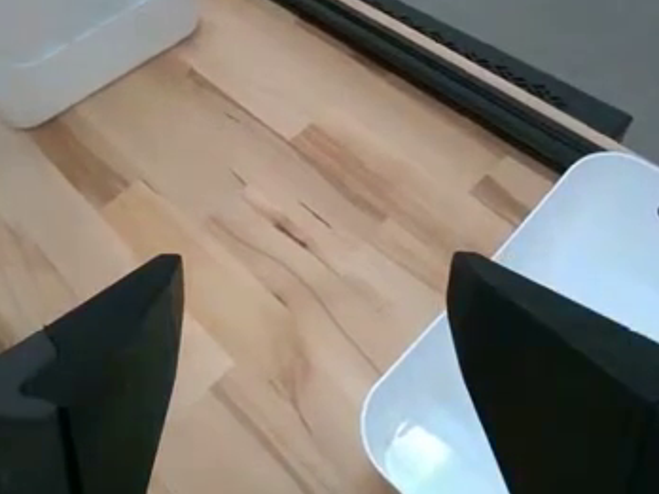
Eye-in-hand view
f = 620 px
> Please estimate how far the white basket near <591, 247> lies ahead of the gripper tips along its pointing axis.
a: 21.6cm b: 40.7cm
a
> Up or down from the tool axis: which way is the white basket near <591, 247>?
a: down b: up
a
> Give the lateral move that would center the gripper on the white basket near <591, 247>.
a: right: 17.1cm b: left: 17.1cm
a
